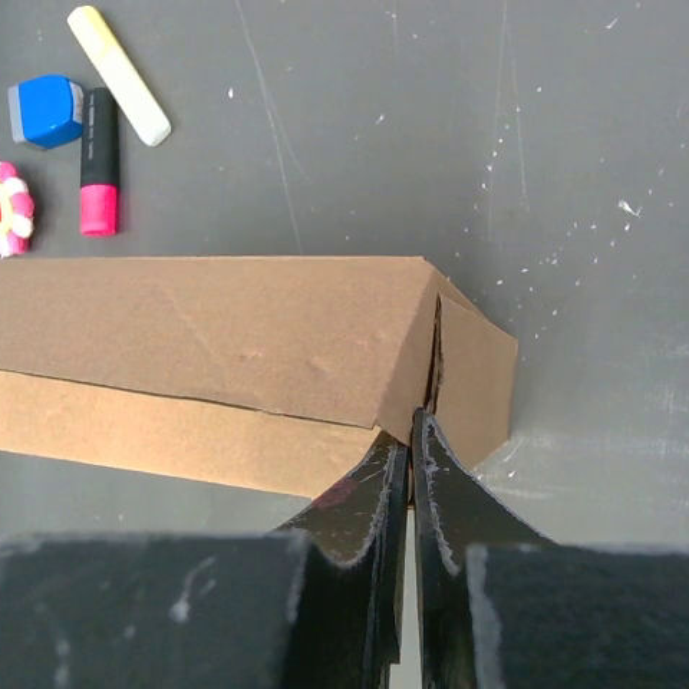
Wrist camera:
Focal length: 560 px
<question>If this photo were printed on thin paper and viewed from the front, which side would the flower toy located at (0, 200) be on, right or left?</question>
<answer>left</answer>
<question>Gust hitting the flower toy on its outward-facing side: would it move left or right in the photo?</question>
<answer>right</answer>
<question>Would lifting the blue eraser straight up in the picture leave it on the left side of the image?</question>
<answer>yes</answer>
